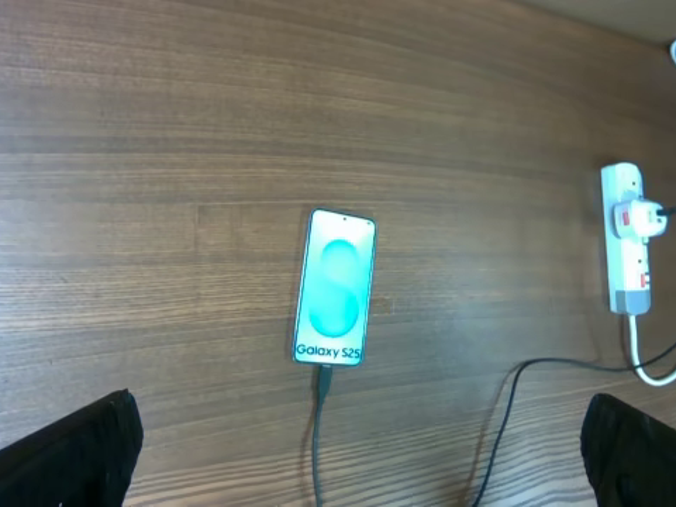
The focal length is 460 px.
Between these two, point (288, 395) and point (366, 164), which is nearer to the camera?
point (288, 395)

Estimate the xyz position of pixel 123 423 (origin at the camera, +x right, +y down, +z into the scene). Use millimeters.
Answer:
(-42, 33, 91)

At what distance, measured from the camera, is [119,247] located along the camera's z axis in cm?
38.1

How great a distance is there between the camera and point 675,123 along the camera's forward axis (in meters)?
0.689

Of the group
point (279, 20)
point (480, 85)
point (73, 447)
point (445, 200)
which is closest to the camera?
point (73, 447)

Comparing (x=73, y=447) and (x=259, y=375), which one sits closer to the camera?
(x=73, y=447)

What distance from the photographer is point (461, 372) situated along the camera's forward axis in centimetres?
49.3

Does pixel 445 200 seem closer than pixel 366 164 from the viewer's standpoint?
No

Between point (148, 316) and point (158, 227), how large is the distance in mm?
74

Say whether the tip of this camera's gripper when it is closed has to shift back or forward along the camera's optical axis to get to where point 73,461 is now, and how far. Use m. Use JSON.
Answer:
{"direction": "back", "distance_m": 0.019}

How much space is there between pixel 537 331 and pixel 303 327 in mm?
297

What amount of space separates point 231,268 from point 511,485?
39.7cm

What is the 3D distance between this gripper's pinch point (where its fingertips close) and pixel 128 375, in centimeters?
33.4

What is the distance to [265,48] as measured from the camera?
443 mm

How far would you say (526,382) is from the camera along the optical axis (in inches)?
20.69

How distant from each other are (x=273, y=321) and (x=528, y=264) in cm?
32.0

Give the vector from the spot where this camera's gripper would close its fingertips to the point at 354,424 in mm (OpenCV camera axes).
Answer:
(11, 132, 347)

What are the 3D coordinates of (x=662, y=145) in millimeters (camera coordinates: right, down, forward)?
(503, -168, 670)

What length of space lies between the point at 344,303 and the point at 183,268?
149mm

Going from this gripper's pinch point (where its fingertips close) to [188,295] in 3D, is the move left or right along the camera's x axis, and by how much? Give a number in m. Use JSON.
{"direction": "left", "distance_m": 0.132}

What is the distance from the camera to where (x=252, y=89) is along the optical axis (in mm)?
435

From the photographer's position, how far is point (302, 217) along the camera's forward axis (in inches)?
17.38

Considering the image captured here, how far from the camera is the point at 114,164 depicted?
38.6cm

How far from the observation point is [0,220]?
35.4 cm

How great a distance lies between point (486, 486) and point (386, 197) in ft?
1.105

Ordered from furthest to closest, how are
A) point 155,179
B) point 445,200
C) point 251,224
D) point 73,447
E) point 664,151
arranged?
point 664,151, point 445,200, point 251,224, point 155,179, point 73,447

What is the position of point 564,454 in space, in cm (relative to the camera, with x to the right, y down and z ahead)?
(27.8, 24.7, 53.9)
